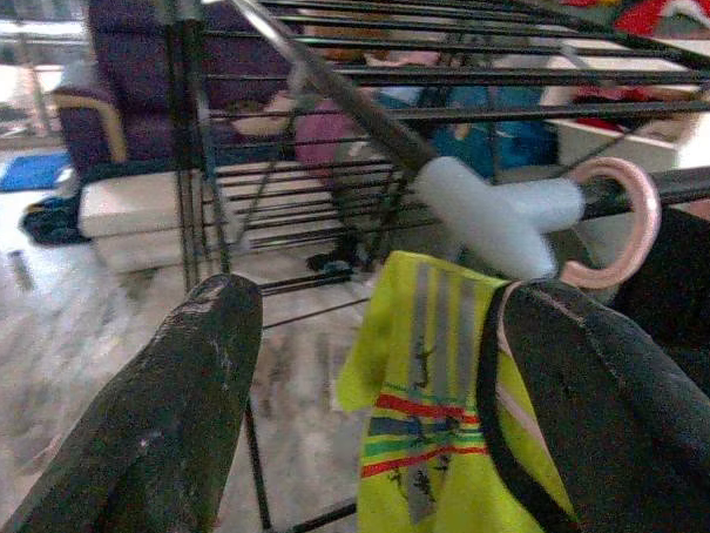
Let me know the depth of the point at column 668, row 11.
About 115.3 centimeters.
is the point at column 237, row 416 further away than 4 centimeters from cam
Yes.
depth from camera for the point at column 600, row 161
About 24.7 centimeters.
What depth would a depth sensor at the camera report for the point at column 648, row 385?
About 6.4 centimeters.
camera to the point at column 305, row 409 longer than camera to the point at column 566, row 301?
Yes.
